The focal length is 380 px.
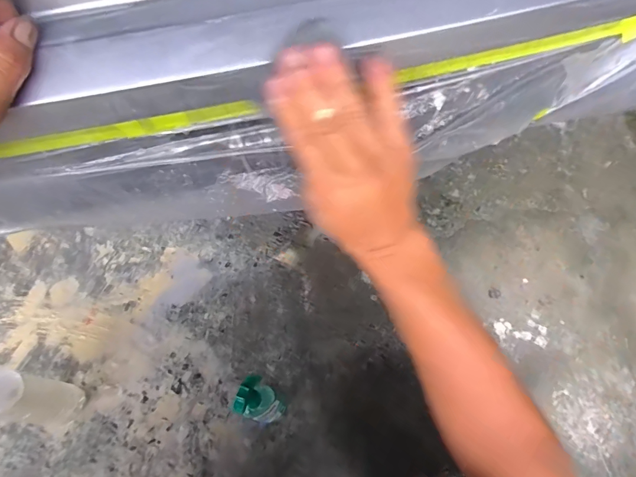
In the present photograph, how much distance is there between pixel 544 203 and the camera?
901mm

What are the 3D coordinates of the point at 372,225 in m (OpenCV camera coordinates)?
(0.042, -0.010, 0.290)

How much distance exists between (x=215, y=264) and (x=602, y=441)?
2.723 ft

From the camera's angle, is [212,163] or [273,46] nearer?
[273,46]

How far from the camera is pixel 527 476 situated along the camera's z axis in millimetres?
282

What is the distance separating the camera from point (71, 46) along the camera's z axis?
249mm

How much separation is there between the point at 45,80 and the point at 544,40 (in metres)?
0.36

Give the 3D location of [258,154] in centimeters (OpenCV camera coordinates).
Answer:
(-5.0, -7.2, 32.5)

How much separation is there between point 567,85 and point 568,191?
0.71 metres

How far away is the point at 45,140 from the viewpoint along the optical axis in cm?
28.5

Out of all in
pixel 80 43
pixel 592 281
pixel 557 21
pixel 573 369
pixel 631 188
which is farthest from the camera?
pixel 631 188

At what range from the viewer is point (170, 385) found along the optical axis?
76.8cm

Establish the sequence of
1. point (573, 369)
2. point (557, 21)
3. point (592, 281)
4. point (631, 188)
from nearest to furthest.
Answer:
point (557, 21) → point (573, 369) → point (592, 281) → point (631, 188)

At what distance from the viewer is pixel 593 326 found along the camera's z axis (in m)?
0.76

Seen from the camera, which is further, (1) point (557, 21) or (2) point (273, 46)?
(1) point (557, 21)

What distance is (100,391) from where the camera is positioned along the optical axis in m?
0.77

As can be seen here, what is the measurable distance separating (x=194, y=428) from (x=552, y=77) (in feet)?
2.55

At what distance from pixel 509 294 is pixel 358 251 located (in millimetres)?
636

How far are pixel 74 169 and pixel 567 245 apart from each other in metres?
0.93

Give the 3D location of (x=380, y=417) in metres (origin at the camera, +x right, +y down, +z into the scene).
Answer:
(0.120, 0.345, 0.731)

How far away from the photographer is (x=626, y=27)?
0.30 meters

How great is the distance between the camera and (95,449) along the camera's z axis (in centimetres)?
72.1

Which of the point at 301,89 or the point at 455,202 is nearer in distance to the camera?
the point at 301,89
